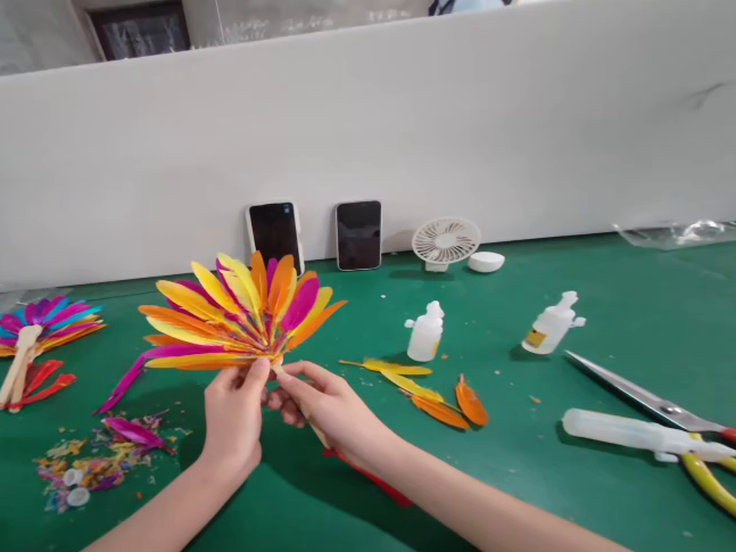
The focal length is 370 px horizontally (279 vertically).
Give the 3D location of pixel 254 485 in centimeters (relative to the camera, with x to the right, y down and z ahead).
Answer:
(-8.7, 22.9, 26.6)

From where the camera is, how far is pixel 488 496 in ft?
0.80

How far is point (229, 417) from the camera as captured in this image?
0.25 meters

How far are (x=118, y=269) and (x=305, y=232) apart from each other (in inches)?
14.14

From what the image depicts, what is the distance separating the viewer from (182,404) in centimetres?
34.7

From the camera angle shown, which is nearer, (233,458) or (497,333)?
(233,458)

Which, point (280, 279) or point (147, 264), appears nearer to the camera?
point (280, 279)

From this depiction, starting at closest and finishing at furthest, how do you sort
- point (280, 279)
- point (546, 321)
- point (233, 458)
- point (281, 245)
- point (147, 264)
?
point (233, 458)
point (280, 279)
point (546, 321)
point (147, 264)
point (281, 245)

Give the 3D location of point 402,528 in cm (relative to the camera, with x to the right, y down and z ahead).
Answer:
(2.8, 24.3, 25.9)

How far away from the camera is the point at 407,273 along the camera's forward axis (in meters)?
0.68

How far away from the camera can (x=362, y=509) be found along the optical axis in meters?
0.26

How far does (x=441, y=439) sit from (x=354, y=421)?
0.12 m

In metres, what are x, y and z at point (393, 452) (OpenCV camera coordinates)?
(0.019, 0.161, 0.252)

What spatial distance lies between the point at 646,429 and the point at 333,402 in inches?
10.13

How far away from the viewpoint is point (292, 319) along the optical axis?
0.33 m

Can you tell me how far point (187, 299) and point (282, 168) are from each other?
1.235 ft

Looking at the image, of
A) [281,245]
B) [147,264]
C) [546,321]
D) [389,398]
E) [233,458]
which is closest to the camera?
[233,458]

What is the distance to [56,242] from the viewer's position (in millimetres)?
526

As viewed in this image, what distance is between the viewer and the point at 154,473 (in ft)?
0.87

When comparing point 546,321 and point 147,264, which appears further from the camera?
point 147,264

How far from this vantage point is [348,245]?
0.95 meters

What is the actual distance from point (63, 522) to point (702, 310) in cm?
83.0

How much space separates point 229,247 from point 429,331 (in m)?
0.39
